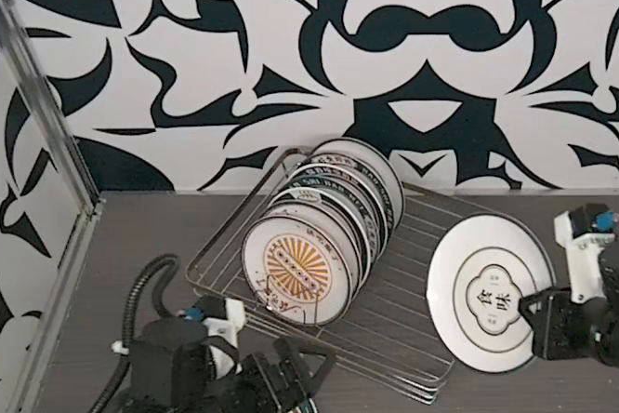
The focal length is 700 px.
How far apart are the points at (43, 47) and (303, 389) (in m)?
0.72
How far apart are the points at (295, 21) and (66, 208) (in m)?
0.56
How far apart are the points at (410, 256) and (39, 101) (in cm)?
62.2
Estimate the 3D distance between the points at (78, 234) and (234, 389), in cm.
71.2
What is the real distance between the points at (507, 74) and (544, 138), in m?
0.15
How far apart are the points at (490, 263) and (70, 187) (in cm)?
80.5
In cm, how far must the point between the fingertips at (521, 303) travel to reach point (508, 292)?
2.0
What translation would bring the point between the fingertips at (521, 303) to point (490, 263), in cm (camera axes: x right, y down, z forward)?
-3.1, -4.3, 2.3
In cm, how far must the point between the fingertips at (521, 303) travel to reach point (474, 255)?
8.2
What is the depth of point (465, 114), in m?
1.15
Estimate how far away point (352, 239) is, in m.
0.99
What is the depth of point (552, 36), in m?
1.05
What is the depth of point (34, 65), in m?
1.05
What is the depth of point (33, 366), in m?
1.07
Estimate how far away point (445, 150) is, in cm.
121.6
